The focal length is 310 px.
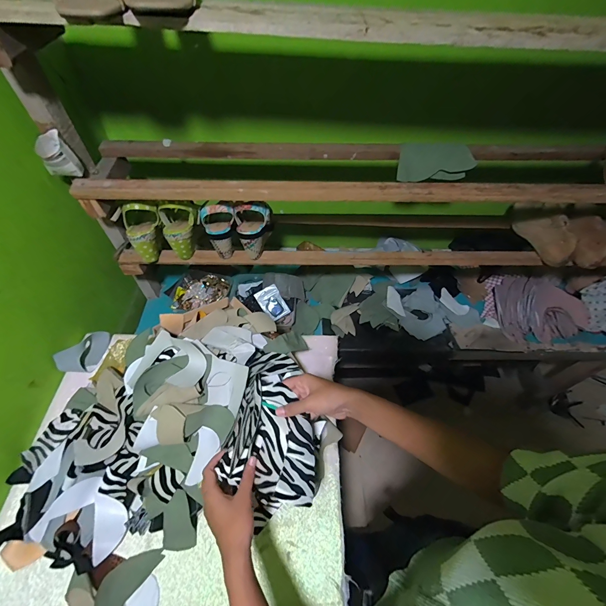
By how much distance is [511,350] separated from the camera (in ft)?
3.071

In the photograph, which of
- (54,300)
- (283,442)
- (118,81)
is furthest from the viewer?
(118,81)

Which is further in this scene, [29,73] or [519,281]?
[519,281]

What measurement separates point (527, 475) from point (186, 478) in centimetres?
49.2

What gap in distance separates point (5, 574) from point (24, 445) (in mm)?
198

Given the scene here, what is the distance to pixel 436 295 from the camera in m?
1.043

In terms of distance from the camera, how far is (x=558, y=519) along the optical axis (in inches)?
11.72

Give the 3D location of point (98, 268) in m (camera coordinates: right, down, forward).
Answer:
(-0.537, -0.092, 0.810)

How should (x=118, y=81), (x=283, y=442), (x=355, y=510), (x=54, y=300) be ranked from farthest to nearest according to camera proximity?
(x=355, y=510), (x=118, y=81), (x=54, y=300), (x=283, y=442)

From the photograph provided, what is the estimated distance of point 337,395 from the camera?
44.6cm

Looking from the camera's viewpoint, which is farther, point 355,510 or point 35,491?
point 355,510

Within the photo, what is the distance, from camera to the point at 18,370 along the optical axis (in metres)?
0.584

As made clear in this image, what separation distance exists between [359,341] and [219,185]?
57.7 cm

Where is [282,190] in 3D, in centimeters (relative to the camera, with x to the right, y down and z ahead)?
(-4.3, -23.4, 63.8)

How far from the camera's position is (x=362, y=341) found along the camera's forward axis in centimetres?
93.2

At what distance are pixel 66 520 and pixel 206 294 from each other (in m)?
0.584

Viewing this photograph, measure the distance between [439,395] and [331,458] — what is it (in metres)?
1.111

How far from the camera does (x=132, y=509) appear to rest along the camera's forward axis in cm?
55.4

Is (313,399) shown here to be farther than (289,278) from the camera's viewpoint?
No

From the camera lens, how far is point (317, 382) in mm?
461

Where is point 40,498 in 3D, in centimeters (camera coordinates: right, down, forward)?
(-46.7, 34.8, 54.9)

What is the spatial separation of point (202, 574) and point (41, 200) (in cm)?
77.0

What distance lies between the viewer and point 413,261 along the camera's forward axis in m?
0.806
